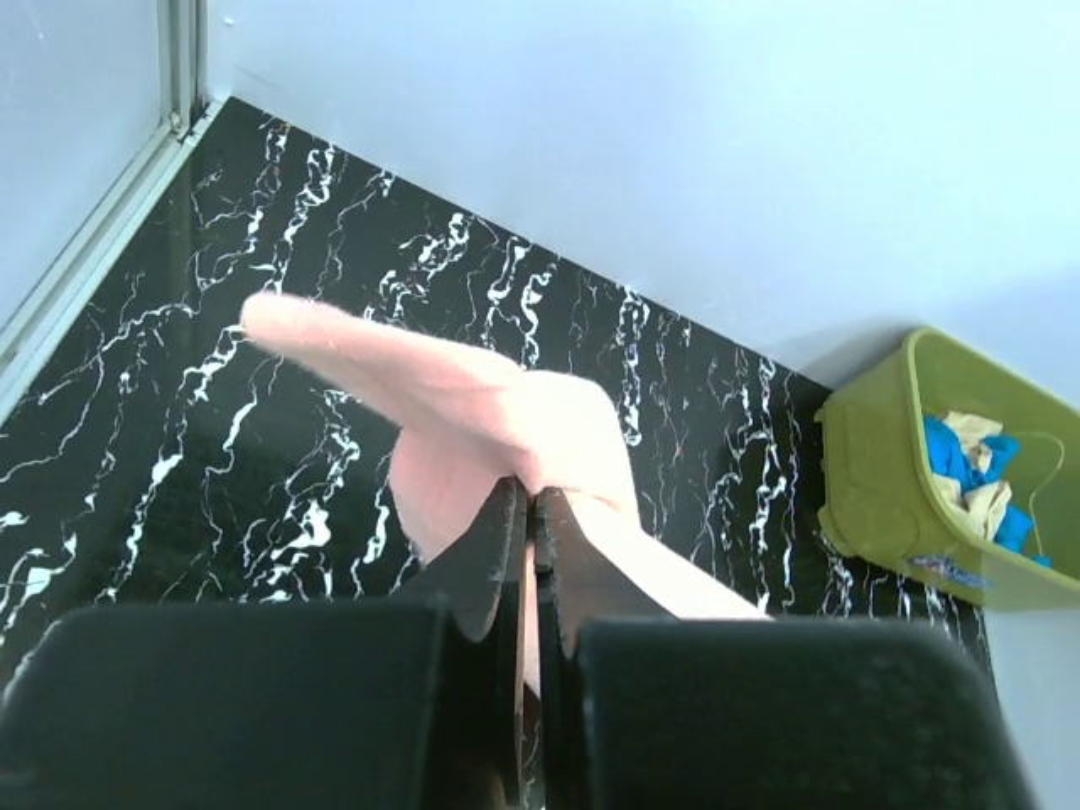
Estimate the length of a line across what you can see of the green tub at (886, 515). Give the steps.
True size: about 31.4 cm
Opposite edges: (948, 338), (948, 591)
Size in pixels = 591 - 338 = 253 px
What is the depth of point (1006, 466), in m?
0.942
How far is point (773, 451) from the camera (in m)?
0.834
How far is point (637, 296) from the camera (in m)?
0.838
